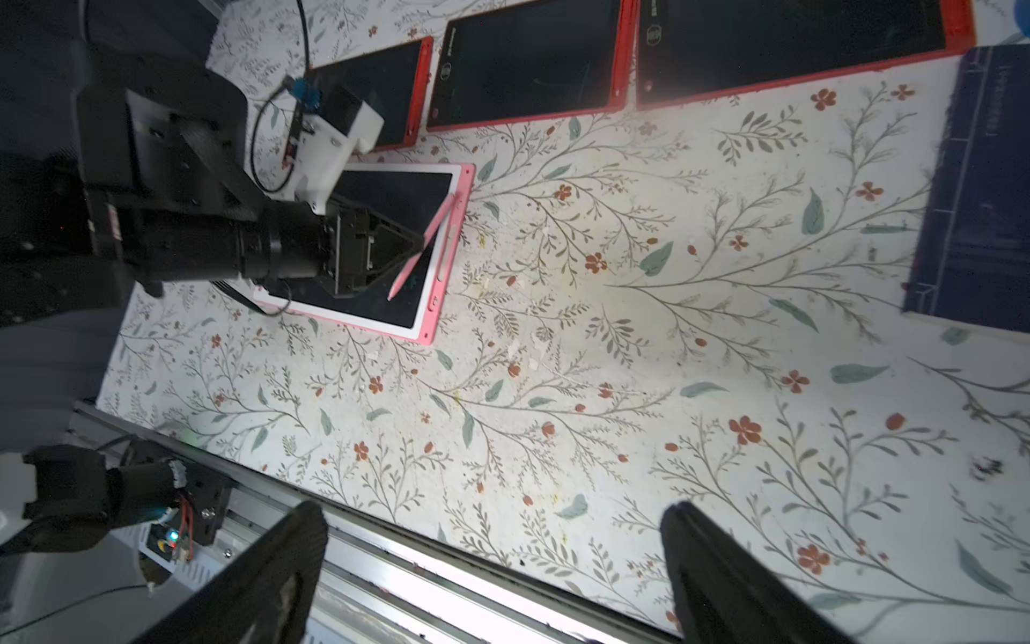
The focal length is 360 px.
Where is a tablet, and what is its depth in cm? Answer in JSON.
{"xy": [534, 59], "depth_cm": 38.0}
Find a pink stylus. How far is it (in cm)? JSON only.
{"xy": [448, 199], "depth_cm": 38.2}
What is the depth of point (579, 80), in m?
0.357
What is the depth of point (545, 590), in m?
0.285
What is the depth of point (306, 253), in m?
0.267
